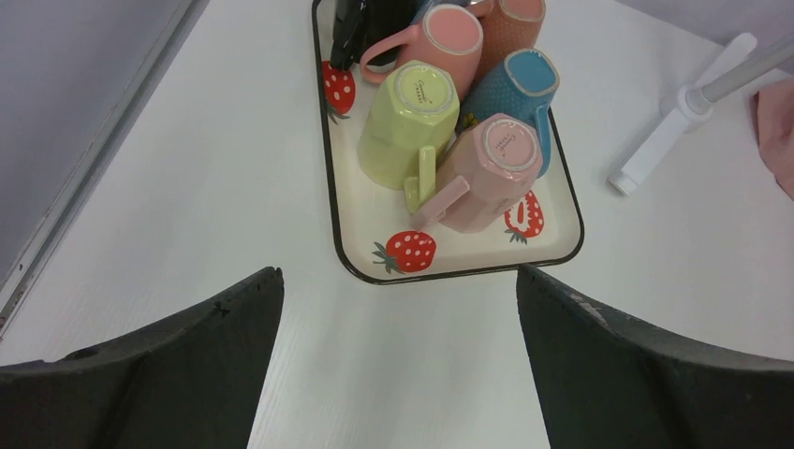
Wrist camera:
If the picture were mirrored top-to-bottom, would the orange-brown mug @ <510, 23> then sit nearer the bottom edge than the yellow-green mug @ <412, 122>?
A. yes
B. no
=> A
Spin the picture a full turn in its own plane. Which side of the black mug @ <360, 23> is the blue mug @ <510, 89> on then, right or left?
A. right
B. left
=> A
If a scanner moves across this frame left to right, which of the blue mug @ <510, 89> or the black mug @ <360, 23> gets scanned earlier?
A. the black mug
B. the blue mug
=> A
